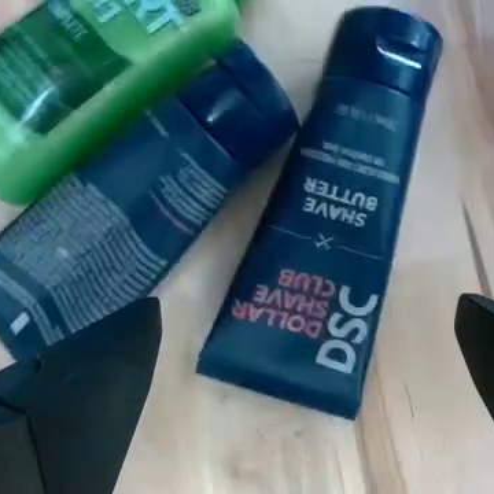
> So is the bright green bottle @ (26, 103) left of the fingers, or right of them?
left
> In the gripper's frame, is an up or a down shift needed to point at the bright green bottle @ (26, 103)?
up
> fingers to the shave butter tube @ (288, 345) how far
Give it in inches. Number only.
0.6
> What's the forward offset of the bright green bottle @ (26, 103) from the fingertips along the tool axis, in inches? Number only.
0.6
